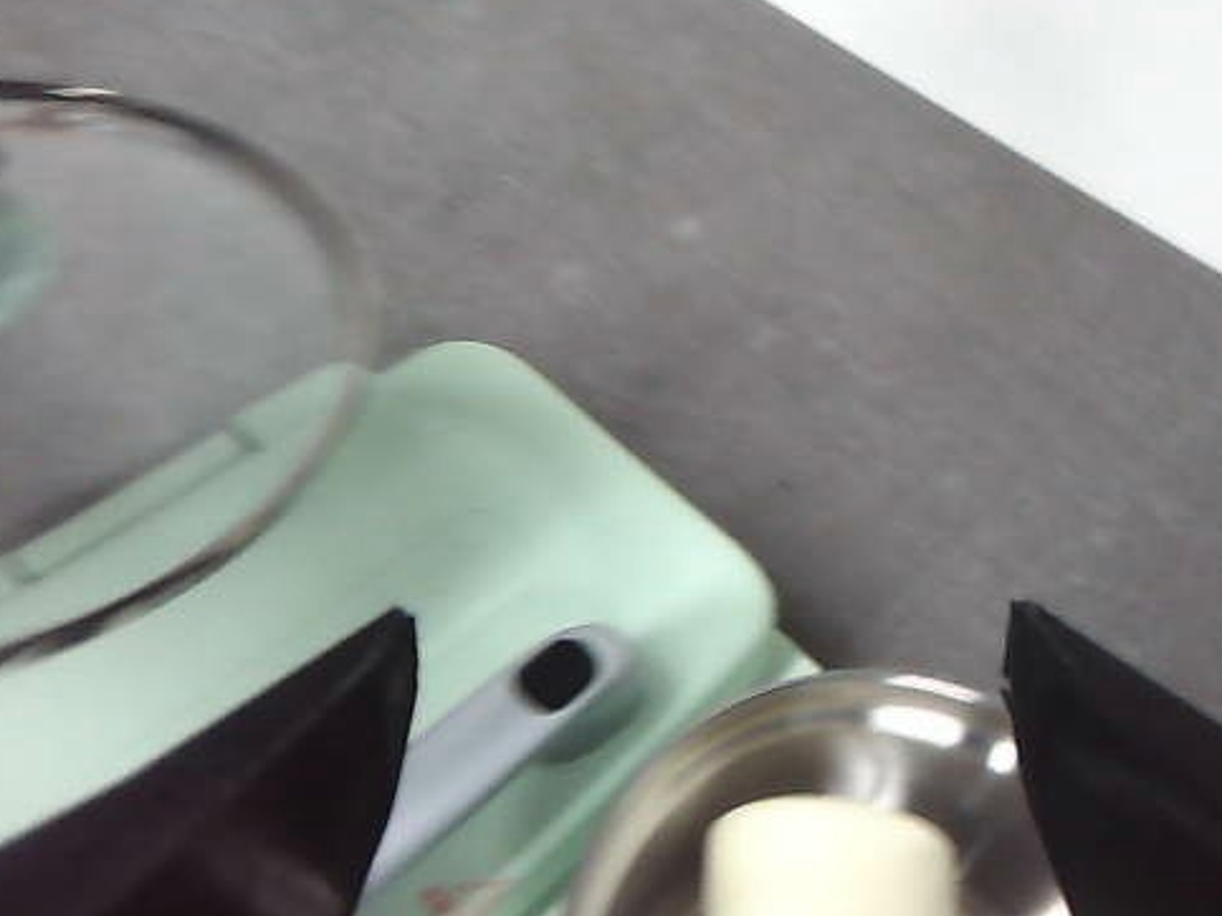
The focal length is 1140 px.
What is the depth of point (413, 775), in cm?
27.1
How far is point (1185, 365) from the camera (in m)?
0.574
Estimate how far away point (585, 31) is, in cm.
70.1
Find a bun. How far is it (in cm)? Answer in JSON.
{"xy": [823, 886], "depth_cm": 26.5}
